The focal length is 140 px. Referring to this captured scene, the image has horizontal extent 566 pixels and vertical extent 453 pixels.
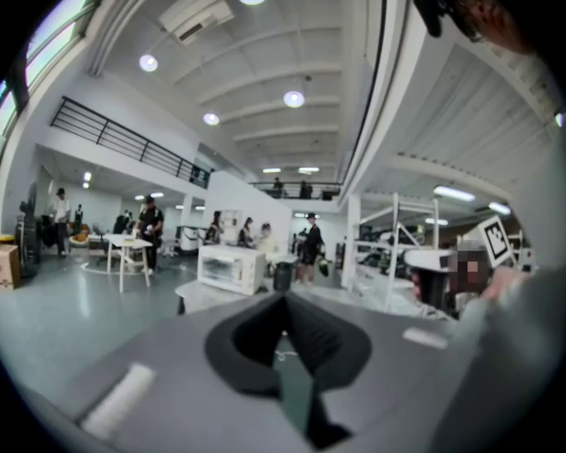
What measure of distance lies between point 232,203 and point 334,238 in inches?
184.27

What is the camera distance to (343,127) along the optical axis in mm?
4522

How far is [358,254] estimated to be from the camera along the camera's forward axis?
8.814 ft

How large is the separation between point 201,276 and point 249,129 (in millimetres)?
7228

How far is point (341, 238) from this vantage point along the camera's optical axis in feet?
19.959

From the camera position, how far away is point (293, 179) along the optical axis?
30.018 feet

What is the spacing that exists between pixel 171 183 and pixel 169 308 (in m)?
4.308

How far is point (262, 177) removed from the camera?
9727 mm

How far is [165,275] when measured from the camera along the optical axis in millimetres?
2365

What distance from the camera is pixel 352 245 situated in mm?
3124

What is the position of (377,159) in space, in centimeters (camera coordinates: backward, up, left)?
(-166.3, 97.1, -138.8)

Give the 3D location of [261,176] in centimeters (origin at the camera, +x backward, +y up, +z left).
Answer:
(-971.9, 371.5, 161.3)

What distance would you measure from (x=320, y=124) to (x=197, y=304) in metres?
7.132

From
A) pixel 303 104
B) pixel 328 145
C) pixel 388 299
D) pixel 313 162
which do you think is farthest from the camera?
pixel 313 162

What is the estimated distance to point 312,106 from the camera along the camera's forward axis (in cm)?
429.4

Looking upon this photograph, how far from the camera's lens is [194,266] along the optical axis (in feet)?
11.011

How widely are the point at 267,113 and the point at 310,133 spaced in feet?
7.089

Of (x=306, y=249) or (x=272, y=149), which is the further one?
(x=272, y=149)

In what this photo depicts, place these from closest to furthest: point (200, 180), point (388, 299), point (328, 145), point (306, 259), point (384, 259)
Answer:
point (388, 299) < point (384, 259) < point (306, 259) < point (200, 180) < point (328, 145)

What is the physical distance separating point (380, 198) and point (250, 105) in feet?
19.455

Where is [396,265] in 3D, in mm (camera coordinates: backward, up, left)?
(-1441, -507, -1463)

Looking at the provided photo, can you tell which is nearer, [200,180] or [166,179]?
[166,179]

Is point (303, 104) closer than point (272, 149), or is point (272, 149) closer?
point (303, 104)
